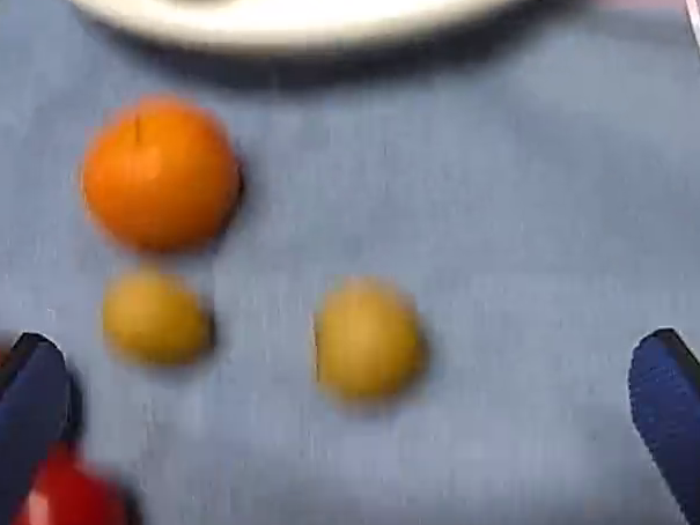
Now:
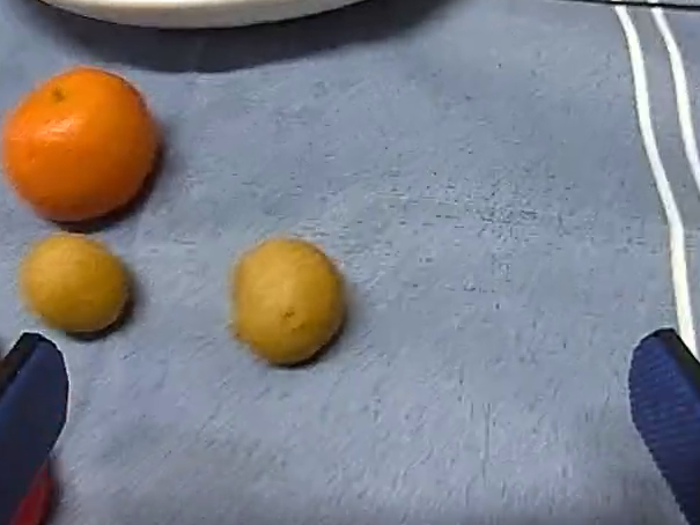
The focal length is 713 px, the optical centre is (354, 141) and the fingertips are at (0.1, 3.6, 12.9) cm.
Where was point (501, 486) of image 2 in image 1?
[552, 511]
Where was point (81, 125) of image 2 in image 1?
[161, 155]
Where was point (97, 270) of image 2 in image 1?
[178, 305]
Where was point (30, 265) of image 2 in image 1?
[109, 297]
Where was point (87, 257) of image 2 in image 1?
[167, 291]
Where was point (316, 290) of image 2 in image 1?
[398, 331]
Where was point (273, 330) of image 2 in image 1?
[355, 369]
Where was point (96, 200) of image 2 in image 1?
[177, 233]
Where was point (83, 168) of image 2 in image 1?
[163, 200]
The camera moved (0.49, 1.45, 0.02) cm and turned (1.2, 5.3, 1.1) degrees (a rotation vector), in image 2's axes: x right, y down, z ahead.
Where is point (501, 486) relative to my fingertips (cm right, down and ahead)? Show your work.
In image 1: (552, 511)
Lens distortion: too large to triangulate
Depth by eye ≈ 13.9 cm
Right of the camera ≈ 3.2 cm
Down from the camera ≈ 7.5 cm
From the fingertips = (right, down, depth) - fingertips = (3.2, 7.5, 13.9) - (0.1, 3.6, 12.9) = (3.1, 3.9, 1.0) cm
Between the fingers? no
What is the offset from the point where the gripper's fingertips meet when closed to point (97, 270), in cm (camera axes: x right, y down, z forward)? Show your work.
In image 1: (178, 305)
Lens distortion: large, but it mostly cancels out here
Without the rotation = (178, 305) rotated by (-1.2, -5.3, -1.1) degrees = (109, 330)
Shift in y = 330 - 270 = 60 px
Pixels from centre = 330 - 141 = 189 px
Depth = (focal length * move down - pixels from centre * move ahead) / shift = (713 * 1.45 - 189 * 0.02) / 60 = (1033.85 - 3.78) / 60 = 1030.07 / 60 = 17.2 cm
Right of the camera ≈ -6.6 cm
Down from the camera ≈ 3.3 cm
From the fingertips = (right, down, depth) - fingertips = (-6.6, 3.3, 17.2) - (0.1, 3.6, 12.9) = (-6.7, -0.3, 4.3) cm
Between the fingers? no
